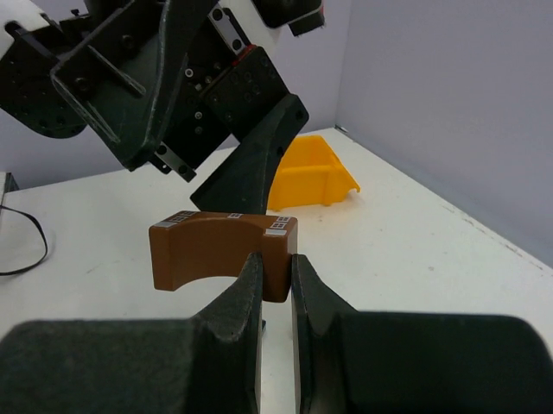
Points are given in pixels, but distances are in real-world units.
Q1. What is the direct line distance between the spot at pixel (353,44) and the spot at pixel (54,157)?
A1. around 68.1 cm

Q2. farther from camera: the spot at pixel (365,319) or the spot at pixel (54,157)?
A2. the spot at pixel (54,157)

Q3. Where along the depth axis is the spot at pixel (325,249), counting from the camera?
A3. around 50.9 cm

